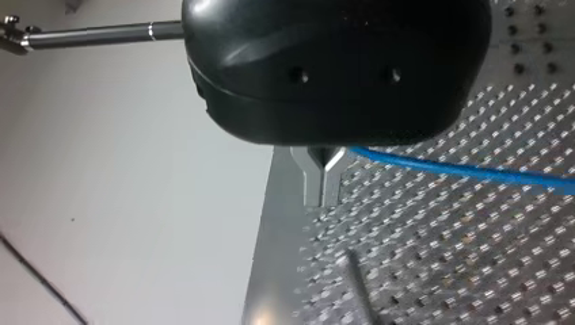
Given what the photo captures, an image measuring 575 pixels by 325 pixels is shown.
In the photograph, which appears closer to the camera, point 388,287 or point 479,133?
point 388,287

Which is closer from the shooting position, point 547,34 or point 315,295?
point 315,295

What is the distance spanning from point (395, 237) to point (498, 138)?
5.64 inches

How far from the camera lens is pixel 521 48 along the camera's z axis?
45.0 centimetres

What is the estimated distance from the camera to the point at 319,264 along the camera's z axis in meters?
0.373

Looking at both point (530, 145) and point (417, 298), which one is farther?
point (530, 145)

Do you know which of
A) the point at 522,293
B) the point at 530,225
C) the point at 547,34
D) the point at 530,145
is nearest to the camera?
the point at 522,293

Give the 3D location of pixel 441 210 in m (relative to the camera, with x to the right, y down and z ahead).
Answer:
(0.135, 0.032, 0.375)

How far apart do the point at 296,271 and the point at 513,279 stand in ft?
0.587

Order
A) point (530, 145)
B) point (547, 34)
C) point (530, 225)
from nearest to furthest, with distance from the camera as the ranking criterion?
point (530, 225) < point (530, 145) < point (547, 34)

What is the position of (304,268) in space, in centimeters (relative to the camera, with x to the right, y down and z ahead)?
(1.1, 8.5, 37.5)

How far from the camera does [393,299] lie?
34.4 cm

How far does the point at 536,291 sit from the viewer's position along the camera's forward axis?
323 mm

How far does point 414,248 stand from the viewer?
1.188ft

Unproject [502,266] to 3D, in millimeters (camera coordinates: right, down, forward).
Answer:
(172, 74, 339)

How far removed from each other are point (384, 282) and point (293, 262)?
83 millimetres

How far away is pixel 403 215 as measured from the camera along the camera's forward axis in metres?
0.380

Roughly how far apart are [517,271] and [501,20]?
0.298m

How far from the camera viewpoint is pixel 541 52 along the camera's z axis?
44.1cm

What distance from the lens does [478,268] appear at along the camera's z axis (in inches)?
13.47

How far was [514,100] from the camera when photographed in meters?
0.418

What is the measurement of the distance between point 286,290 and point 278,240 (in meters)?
0.049

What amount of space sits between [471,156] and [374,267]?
0.144 m
